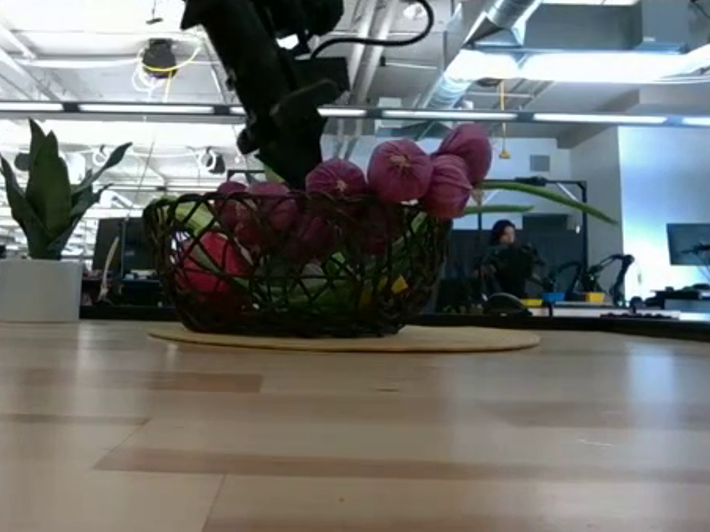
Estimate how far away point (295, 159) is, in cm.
48.6
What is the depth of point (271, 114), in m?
0.431
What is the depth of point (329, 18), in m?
0.521
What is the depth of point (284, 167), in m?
0.534
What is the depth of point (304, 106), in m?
0.422
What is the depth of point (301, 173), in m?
0.493
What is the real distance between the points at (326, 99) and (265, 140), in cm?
12.1
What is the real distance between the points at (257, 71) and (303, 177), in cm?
10.6
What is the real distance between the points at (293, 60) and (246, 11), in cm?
6.1
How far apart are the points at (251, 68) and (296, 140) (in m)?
0.079
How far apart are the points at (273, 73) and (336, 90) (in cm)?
8.1
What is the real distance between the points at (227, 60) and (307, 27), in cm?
9.2
